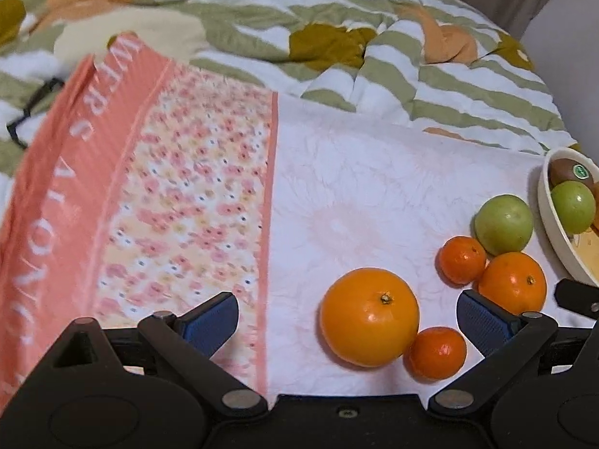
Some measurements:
Down or up in the picture: which way must the large orange @ x=368, y=316 go to end up at the cloth @ x=204, y=183? Answer: Up
For a robot that picked up the large orange @ x=368, y=316, which way would it carry it to reach the cloth @ x=204, y=183, left or right in the frame? Answer: Left
Is the large orange @ x=368, y=316 less than 8cm wide from edge to edge? (yes/no) Answer: Yes
